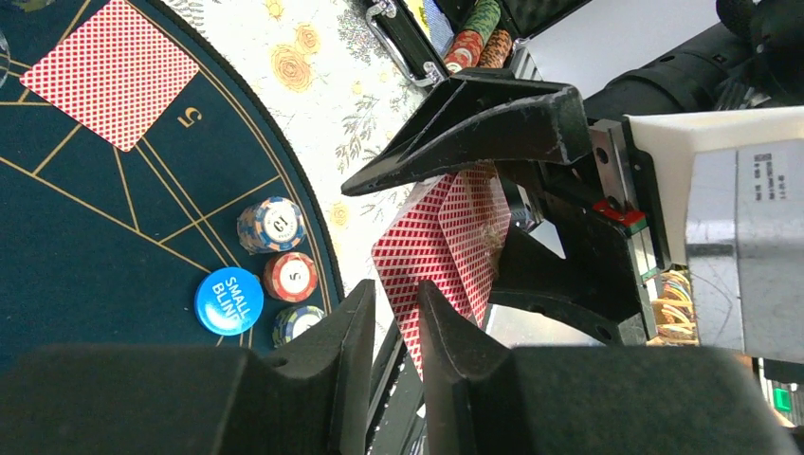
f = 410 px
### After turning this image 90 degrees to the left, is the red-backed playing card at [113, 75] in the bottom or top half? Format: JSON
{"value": "bottom"}

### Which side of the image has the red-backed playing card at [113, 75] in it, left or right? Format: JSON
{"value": "left"}

